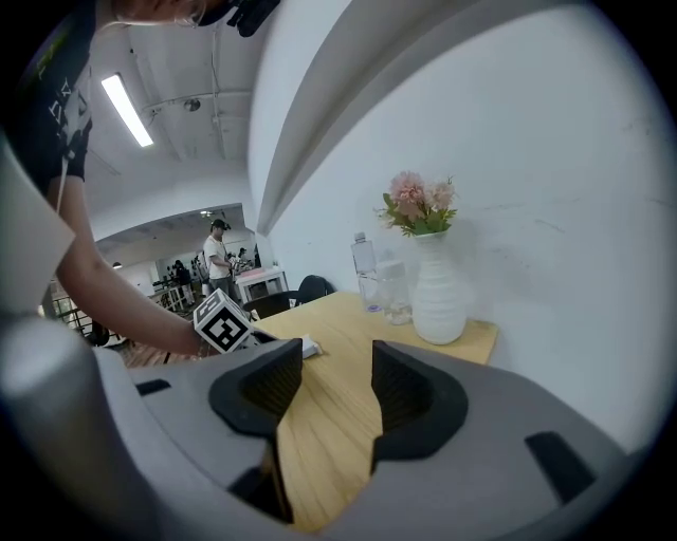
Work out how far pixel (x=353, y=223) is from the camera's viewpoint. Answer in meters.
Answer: 0.569 meters or so.
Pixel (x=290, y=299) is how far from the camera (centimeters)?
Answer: That's 127.4 centimeters.
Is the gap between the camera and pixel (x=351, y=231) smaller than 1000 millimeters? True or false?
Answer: True.
